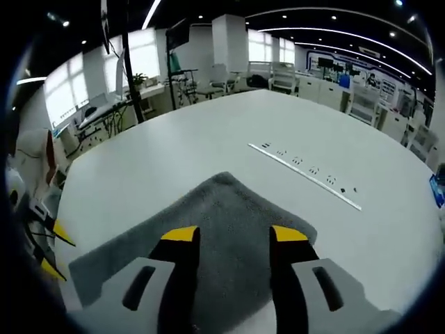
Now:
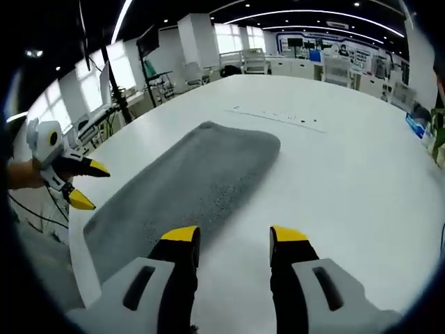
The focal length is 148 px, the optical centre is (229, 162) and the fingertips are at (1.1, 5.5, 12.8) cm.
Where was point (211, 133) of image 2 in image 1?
[229, 195]
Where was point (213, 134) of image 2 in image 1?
[231, 197]
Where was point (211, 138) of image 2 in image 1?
[228, 204]
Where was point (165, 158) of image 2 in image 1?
[168, 216]
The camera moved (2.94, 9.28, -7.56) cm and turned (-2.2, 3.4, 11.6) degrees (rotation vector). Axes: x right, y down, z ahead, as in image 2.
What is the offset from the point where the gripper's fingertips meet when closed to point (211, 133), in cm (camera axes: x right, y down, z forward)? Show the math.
Match in image 1: (229, 195)
Lens distortion: small
With the camera's turn undone = (229, 195) rotated by (2.2, -3.4, -11.6) degrees = (226, 189)
Parallax in y = 189 - 133 = 56 px
Pixels from centre = 189 - 162 = 27 px
Depth = (focal length * move down - pixels from centre * move ahead) / parallax = (148 * 9.28 - 27 * (-7.56)) / 56 = (1373.44 - (-204.12)) / 56 = 1577.56 / 56 = 28.2 cm
Right of the camera ~ -3.5 cm
Down from the camera ~ -5.7 cm
Offset = (right, down, depth) - fingertips = (-3.5, -5.7, 28.2) - (1.1, 5.5, 12.8) = (-4.6, -11.2, 15.4) cm
Would the fingertips close on that exact spot? no
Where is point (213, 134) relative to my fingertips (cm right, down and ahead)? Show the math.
Match in image 1: (231, 197)
Lens distortion: small
With the camera's turn undone = (231, 197) rotated by (2.2, -3.4, -11.6) degrees = (229, 191)
Parallax in y = 191 - 134 = 57 px
Pixels from centre = 191 - 162 = 29 px
Depth = (focal length * move down - pixels from centre * move ahead) / parallax = (148 * 9.28 - 29 * (-7.56)) / 57 = (1373.44 - (-219.24)) / 57 = 1592.68 / 57 = 27.9 cm
Right of the camera ~ -3.2 cm
Down from the camera ~ -5.4 cm
Offset = (right, down, depth) - fingertips = (-3.2, -5.4, 27.9) - (1.1, 5.5, 12.8) = (-4.3, -10.9, 15.1) cm
Would the fingertips close on that exact spot? no
